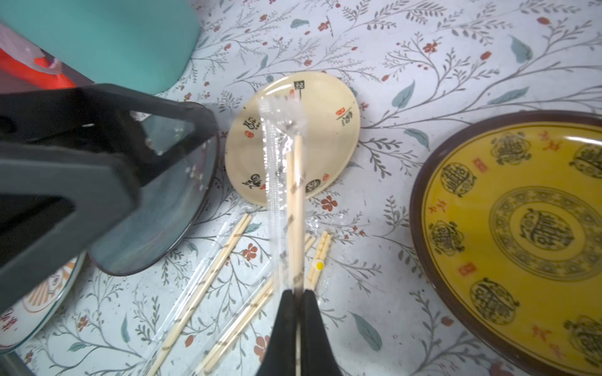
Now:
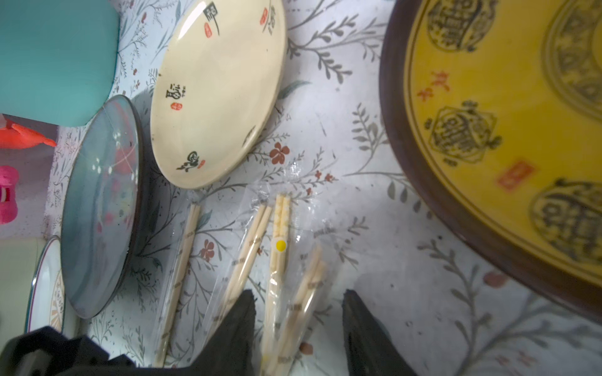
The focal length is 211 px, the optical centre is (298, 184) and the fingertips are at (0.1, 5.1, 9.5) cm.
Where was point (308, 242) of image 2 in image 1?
[337, 269]
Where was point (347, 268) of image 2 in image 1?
[362, 294]
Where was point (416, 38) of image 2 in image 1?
[435, 178]
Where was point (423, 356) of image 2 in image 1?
[399, 357]
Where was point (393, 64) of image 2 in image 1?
[421, 187]
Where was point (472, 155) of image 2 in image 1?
[449, 251]
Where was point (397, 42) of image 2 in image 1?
[425, 176]
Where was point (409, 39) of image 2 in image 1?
[431, 177]
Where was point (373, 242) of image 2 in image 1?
[383, 282]
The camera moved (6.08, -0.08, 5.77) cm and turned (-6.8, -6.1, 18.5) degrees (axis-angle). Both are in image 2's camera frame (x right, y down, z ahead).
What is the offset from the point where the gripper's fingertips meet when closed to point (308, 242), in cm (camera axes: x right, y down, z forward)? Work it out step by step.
In image 1: (337, 269)
Lens distortion: small
Without the rotation = (337, 269) rotated by (6.8, 6.1, -18.5) degrees = (380, 224)
Parallax in x = 380 - 308 = 72 px
Pixels from centre = 380 - 298 = 82 px
Depth = (focal length * move right - pixels from centre * move ahead) / parallax = (211 * 6.08 - 82 * 5.77) / 72 = (1282.88 - 473.14) / 72 = 809.74 / 72 = 11.2 cm
Right of the camera: about 0.5 cm
Down from the camera: about 2.9 cm
From the fingertips = (right, down, depth) - fingertips = (0.5, 2.9, 11.2) - (0.1, 5.1, 9.5) = (0.4, -2.2, 1.7) cm
Between the fingers? no
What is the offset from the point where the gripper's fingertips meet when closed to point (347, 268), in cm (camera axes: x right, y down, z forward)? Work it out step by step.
In image 1: (362, 294)
Lens distortion: small
Without the rotation = (362, 294) rotated by (6.8, 6.1, -18.5) degrees = (412, 240)
Parallax in x = 412 - 347 = 65 px
Pixels from centre = 412 - 298 = 114 px
Depth = (focal length * move right - pixels from centre * move ahead) / parallax = (211 * 6.08 - 114 * 5.77) / 65 = (1282.88 - 657.78) / 65 = 625.1 / 65 = 9.6 cm
Right of the camera: about 2.2 cm
Down from the camera: about 3.6 cm
From the fingertips = (right, down, depth) - fingertips = (2.2, 3.6, 9.6) - (0.1, 5.1, 9.5) = (2.1, -1.5, 0.1) cm
Between the fingers? maybe
